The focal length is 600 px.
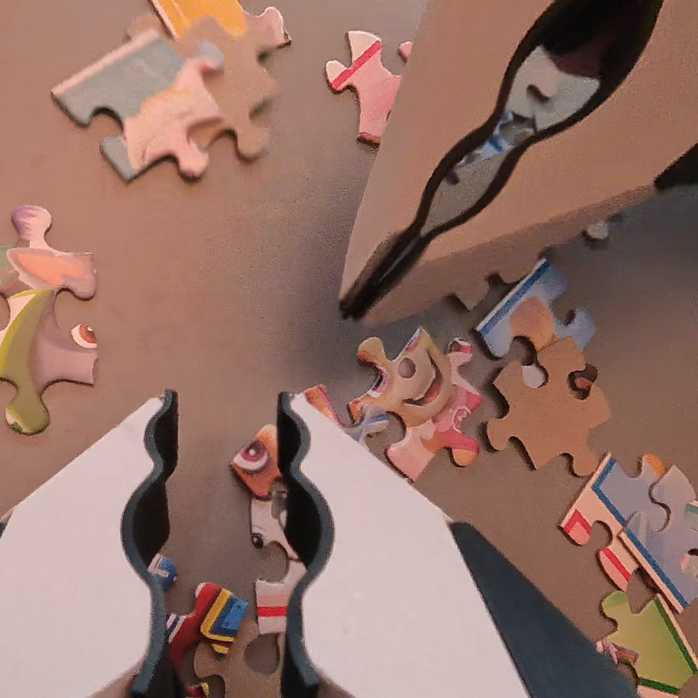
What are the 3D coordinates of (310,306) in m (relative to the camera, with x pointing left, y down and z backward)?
(0.014, -0.012, -0.193)

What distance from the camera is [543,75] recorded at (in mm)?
274

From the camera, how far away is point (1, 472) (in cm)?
13.5

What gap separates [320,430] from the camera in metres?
0.118

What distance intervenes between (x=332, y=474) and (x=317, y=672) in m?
0.042

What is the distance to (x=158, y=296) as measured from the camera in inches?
6.72

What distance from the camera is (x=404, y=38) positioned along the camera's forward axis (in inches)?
9.76

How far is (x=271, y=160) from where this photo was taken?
0.670 ft

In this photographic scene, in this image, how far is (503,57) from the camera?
0.139 meters

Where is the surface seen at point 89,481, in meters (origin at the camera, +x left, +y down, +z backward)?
(0.044, 0.022, -0.094)

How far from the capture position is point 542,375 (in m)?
0.227

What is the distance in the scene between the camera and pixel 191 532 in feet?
0.499

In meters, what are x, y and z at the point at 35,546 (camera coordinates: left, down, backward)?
(0.046, 0.029, -0.078)
